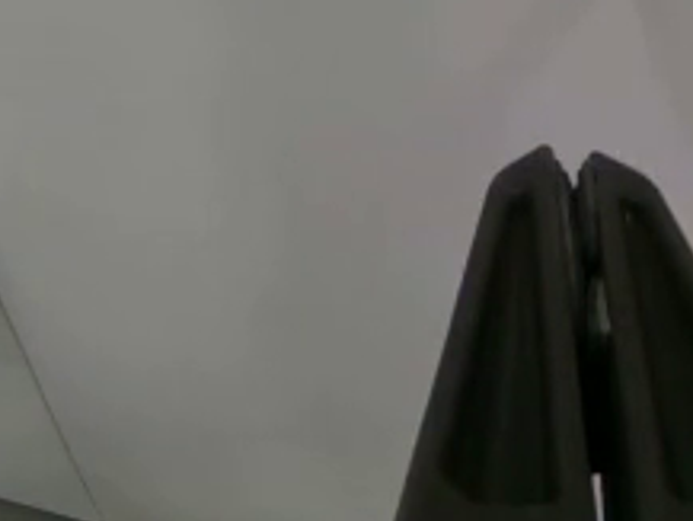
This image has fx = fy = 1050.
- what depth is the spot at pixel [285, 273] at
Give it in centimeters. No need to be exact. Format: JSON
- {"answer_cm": 50}
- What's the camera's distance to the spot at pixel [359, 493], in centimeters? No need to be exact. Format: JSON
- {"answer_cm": 60}
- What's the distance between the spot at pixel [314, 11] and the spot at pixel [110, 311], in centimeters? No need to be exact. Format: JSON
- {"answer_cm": 25}
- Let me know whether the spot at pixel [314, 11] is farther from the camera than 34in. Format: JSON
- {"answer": false}
